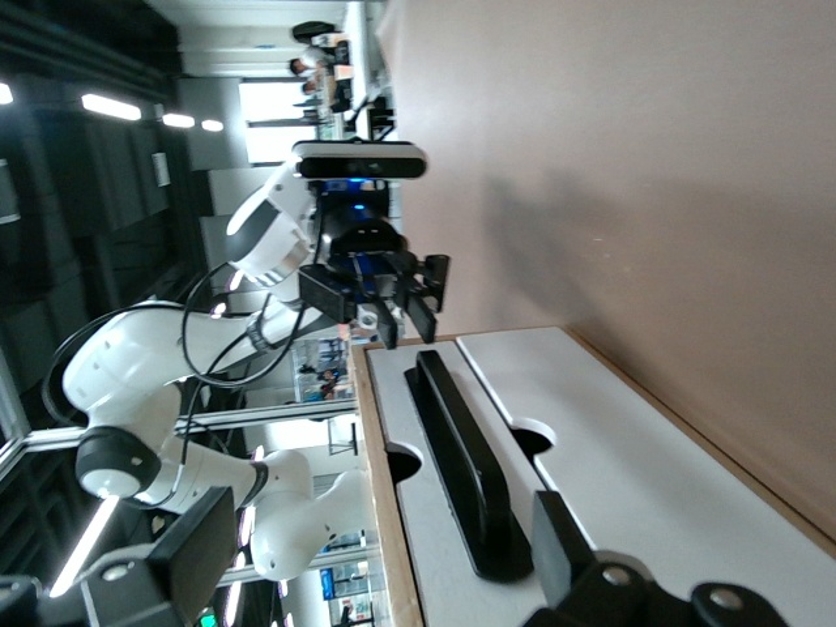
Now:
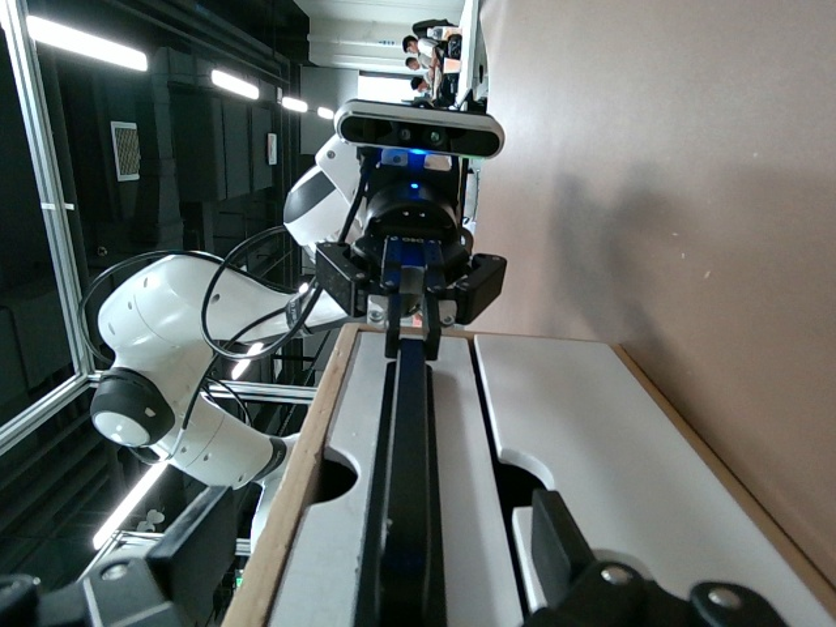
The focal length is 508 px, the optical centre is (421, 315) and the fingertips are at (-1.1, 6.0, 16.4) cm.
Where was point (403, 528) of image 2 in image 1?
[490, 474]
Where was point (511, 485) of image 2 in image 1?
[527, 441]
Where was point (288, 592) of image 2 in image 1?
[414, 535]
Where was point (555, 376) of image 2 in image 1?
[531, 360]
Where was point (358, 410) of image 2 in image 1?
[398, 411]
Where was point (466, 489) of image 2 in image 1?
[499, 450]
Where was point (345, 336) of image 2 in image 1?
[356, 355]
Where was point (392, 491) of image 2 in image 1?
[471, 453]
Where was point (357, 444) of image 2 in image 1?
[409, 436]
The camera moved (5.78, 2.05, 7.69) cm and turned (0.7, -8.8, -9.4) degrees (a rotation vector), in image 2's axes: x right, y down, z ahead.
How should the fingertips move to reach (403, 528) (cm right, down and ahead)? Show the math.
Match in image 1: (490, 474)
Lens distortion: small
Corrected for the turn = (490, 474) rotated by (-0.7, 8.8, 9.4) degrees = (543, 502)
Parallax in x = 543 - 403 = 140 px
Pixels from centre = 543 - 421 = 122 px
Depth = (focal length * move right - pixels from centre * move ahead) / parallax = (508 * 5.78 - 122 * 7.69) / 140 = (2936.24 - 938.18) / 140 = 1998.06 / 140 = 14.3 cm
Right of the camera = (x - centre x) * depth / focal length = (403 - 421) * 14.3 / 508 = -0.5 cm
Down from the camera = (y - centre y) * depth / focal length = (528 - 315) * 14.3 / 508 = 6.0 cm
Offset = (right, down, depth) - fingertips = (-0.5, 6.0, 14.3) - (-1.1, 6.0, 16.4) = (0.6, 0.0, -2.1) cm
Between the fingers? yes
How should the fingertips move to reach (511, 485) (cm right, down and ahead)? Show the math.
Match in image 1: (527, 441)
Lens distortion: small
Corrected for the turn = (527, 441) rotated by (-0.7, 8.8, 9.4) degrees = (588, 476)
Parallax in x = 588 - 511 = 77 px
Pixels from centre = 588 - 421 = 167 px
Depth = (focal length * move right - pixels from centre * move ahead) / parallax = (508 * 5.78 - 167 * 7.69) / 77 = (2936.24 - 1284.23) / 77 = 1652.01 / 77 = 21.5 cm
Right of the camera = (x - centre x) * depth / focal length = (511 - 421) * 21.5 / 508 = 3.8 cm
Down from the camera = (y - centre y) * depth / focal length = (485 - 315) * 21.5 / 508 = 7.2 cm
Offset = (right, down, depth) - fingertips = (3.8, 7.2, 21.5) - (-1.1, 6.0, 16.4) = (4.9, 1.2, 5.1) cm
Between the fingers? no
